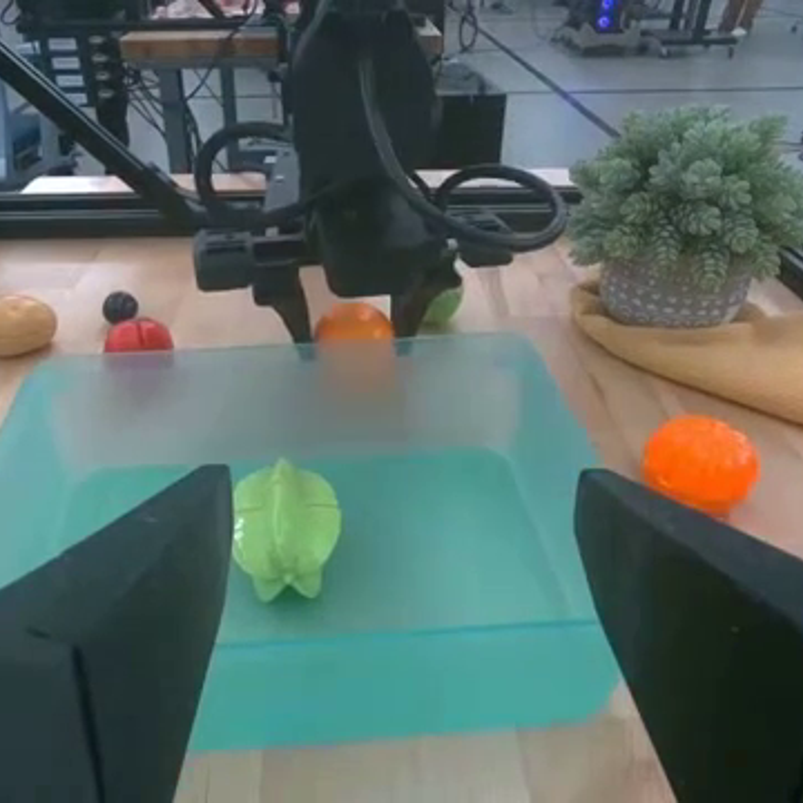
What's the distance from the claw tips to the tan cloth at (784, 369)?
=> About 0.407 m straight-line.
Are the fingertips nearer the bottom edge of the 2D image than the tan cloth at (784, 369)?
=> Yes.
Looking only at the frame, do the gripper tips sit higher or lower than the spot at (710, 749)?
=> The gripper tips are higher in the frame.
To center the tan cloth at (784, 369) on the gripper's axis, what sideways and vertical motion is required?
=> The gripper should go 0.254 m right and 0.078 m down.
